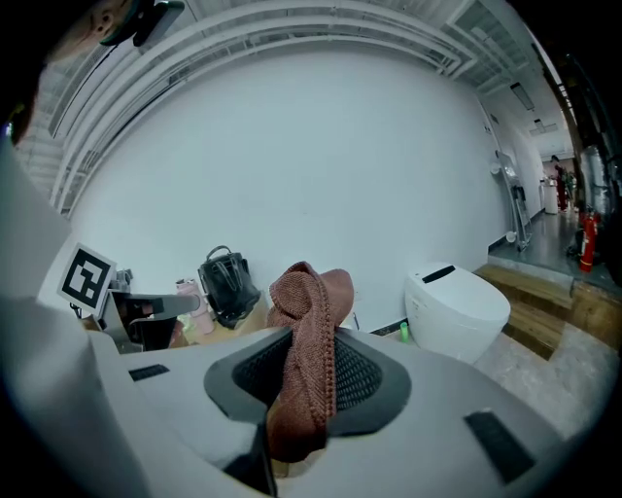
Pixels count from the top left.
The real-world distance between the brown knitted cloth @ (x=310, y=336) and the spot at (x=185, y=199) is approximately 120.6 centimetres.
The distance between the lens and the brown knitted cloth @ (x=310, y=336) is 8.4 centimetres.
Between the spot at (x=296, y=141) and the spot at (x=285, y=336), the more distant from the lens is the spot at (x=296, y=141).
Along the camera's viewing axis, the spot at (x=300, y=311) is 10.1 centimetres out.
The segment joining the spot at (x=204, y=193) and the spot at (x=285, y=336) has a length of 109.0 centimetres.
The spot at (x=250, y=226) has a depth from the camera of 85.8 centimetres.
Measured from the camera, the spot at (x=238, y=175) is 81.3 centimetres away.
